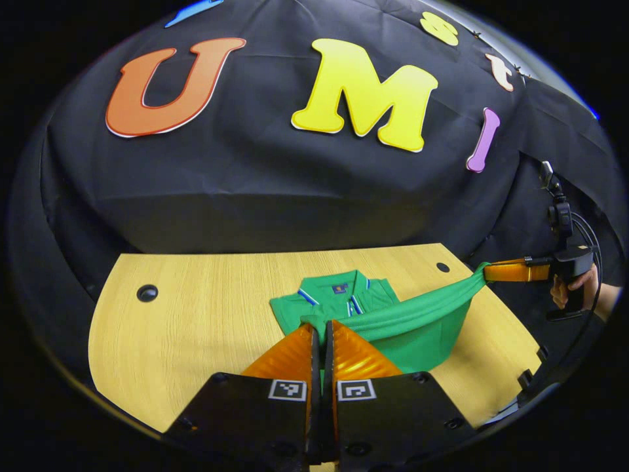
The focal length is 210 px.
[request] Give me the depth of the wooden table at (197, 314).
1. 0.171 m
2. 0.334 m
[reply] 2. 0.334 m
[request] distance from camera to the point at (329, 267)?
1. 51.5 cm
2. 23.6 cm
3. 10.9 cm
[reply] 1. 51.5 cm
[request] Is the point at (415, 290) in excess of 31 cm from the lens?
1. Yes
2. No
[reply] 1. Yes
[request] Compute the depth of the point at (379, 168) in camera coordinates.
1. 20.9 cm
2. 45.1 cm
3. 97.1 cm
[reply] 2. 45.1 cm
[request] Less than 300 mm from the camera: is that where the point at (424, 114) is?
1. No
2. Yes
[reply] 1. No
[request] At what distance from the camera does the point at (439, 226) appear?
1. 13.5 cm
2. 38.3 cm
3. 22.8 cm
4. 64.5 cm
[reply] 4. 64.5 cm
